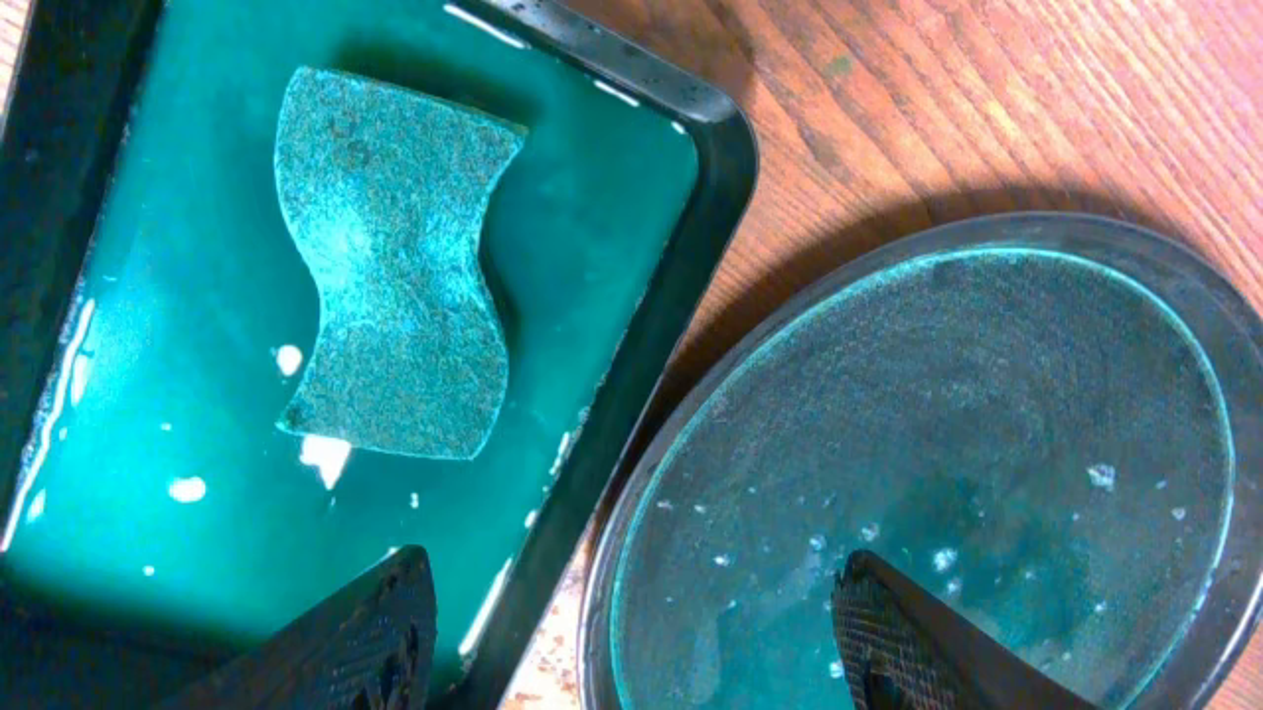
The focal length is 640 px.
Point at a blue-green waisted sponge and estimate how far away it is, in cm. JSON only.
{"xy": [385, 267], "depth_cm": 19.7}
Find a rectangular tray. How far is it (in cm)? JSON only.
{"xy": [721, 160], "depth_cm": 21.9}
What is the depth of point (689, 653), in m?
0.29
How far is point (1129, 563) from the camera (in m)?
0.33
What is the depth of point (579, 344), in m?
0.24
